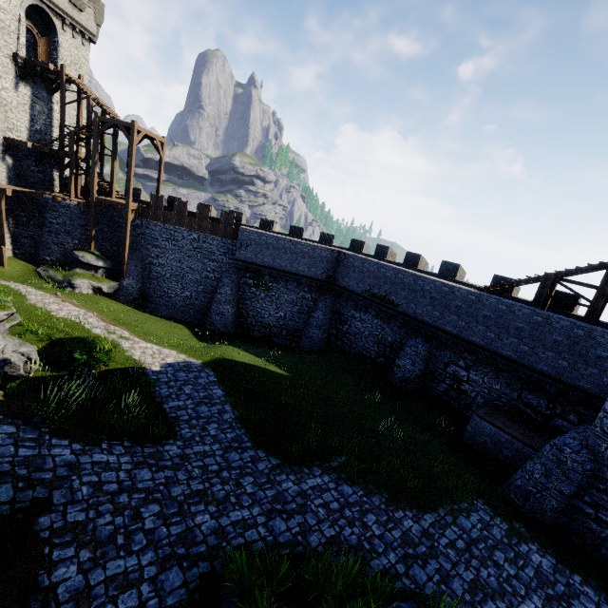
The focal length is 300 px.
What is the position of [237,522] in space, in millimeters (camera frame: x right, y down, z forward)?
(-1736, 5732, 7992)

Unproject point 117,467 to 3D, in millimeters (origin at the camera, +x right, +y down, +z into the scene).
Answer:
(-5008, 4397, 8156)

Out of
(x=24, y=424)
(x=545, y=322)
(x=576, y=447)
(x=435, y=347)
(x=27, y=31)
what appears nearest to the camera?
(x=24, y=424)

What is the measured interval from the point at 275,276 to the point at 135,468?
58.7ft

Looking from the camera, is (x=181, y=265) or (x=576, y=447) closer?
(x=576, y=447)

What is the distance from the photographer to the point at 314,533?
27.4 ft

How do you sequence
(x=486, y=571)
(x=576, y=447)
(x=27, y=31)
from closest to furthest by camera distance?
(x=486, y=571) < (x=576, y=447) < (x=27, y=31)

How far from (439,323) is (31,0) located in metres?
37.4

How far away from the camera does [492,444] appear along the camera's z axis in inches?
540

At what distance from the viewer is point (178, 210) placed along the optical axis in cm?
2472

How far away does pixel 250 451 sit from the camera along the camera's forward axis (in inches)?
419

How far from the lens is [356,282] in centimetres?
2222

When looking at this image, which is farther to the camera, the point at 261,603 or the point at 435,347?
the point at 435,347

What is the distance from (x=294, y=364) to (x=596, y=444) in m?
13.7

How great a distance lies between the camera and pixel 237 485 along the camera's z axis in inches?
359

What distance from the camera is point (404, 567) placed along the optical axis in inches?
321

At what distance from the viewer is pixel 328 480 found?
10.2 m

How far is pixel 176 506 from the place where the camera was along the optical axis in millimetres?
7855

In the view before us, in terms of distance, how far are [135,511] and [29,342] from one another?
1122 cm

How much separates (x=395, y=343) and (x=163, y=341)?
15.0 metres

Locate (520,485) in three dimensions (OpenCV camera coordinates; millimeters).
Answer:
(8109, 6826, 11406)

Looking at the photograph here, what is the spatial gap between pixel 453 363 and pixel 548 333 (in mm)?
4893

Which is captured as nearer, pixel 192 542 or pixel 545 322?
pixel 192 542
